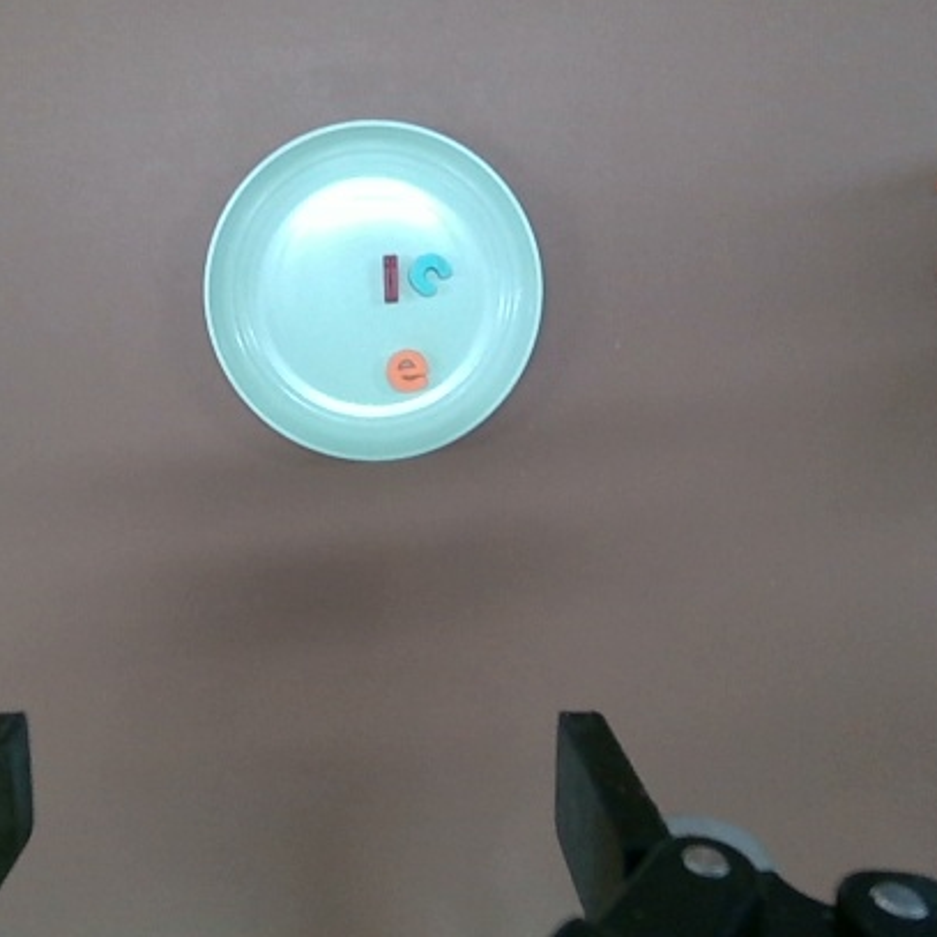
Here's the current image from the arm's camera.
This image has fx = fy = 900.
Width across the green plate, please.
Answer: The estimated width of the green plate is 196 mm.
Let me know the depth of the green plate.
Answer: Looking through the camera, the green plate is about 539 mm away.
